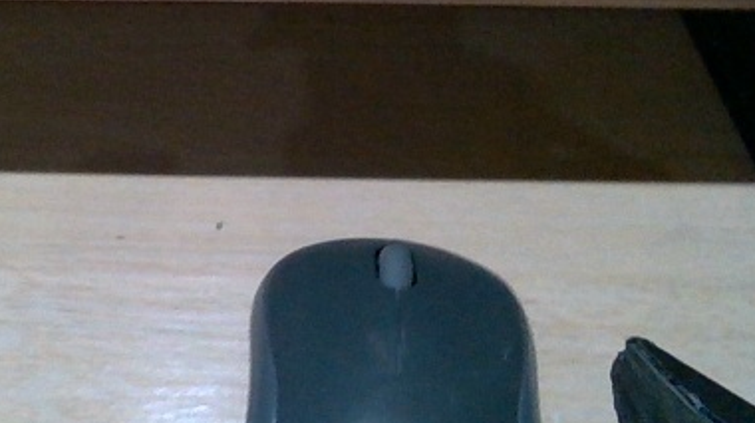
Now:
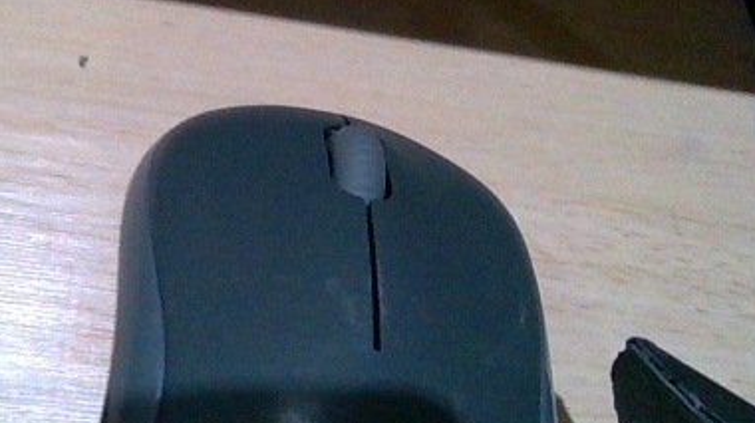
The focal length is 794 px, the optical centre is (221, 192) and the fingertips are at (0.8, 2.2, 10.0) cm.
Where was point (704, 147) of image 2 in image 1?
[697, 230]
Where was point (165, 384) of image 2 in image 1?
[276, 404]
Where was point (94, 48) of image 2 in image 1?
[228, 216]
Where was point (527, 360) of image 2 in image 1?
[510, 378]
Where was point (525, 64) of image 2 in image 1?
[547, 186]
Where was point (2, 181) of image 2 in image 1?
[175, 309]
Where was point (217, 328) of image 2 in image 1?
[305, 370]
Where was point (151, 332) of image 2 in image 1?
[269, 378]
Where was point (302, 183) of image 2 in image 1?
[358, 284]
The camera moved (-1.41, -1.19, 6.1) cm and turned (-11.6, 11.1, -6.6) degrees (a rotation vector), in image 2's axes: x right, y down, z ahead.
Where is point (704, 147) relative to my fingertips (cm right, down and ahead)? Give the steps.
In image 1: (697, 230)
Lens distortion: small
With the camera's turn undone = (697, 230) rotated by (11.6, -11.1, 6.6) degrees = (511, 114)
Disparity in x = 511 - 704 = -193 px
Pixels from centre = 511 - 221 = 290 px
Depth = (focal length · move right - pixels from centre · move ahead) / disparity = (794 · (-1.41) - 290 · 6.1) / (-193) = (-1119.54 - 1769) / (-193) = -2888.54 / (-193) = 15.0 cm
Right of the camera = (x - centre x) · depth / focal length = (704 - 221) · 15.0 / 794 = 9.1 cm
Down from the camera = (y - centre y) · depth / focal length = (147 - 192) · 15.0 / 794 = -0.9 cm
Offset = (right, down, depth) - fingertips = (9.1, -0.9, 15.0) - (0.8, 2.2, 10.0) = (8.3, -3.1, 5.0) cm
Between the fingers? no
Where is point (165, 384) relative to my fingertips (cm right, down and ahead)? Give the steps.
In image 1: (276, 404)
Lens distortion: small
With the camera's turn undone = (276, 404) rotated by (11.6, -11.1, 6.6) degrees = (107, 235)
Disparity in y = 235 - 384 = -149 px
Pixels from centre = 235 - 192 = 43 px
Depth = (focal length · move down - pixels from centre · move ahead) / disparity = (794 · (-1.19) - 43 · 6.1) / (-149) = (-944.86 - 262.3) / (-149) = -1207.16 / (-149) = 8.1 cm
Right of the camera = (x - centre x) · depth / focal length = (165 - 221) · 8.1 / 794 = -0.6 cm
Down from the camera = (y - centre y) · depth / focal length = (384 - 192) · 8.1 / 794 = 2.0 cm
Offset = (right, down, depth) - fingertips = (-0.6, 2.0, 8.1) - (0.8, 2.2, 10.0) = (-1.4, -0.2, -1.9) cm
Between the fingers? maybe
